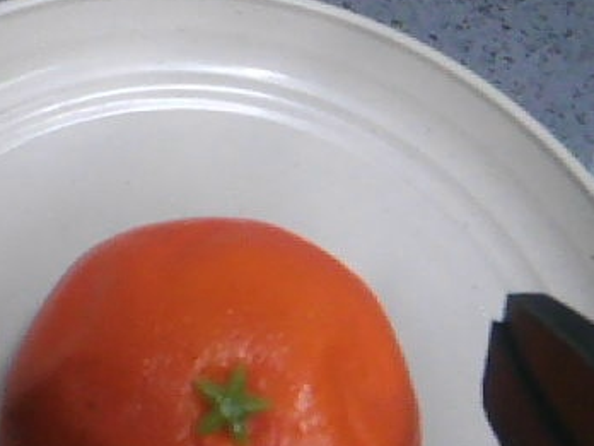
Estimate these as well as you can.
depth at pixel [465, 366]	19cm
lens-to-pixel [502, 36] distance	25cm
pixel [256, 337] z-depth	13cm
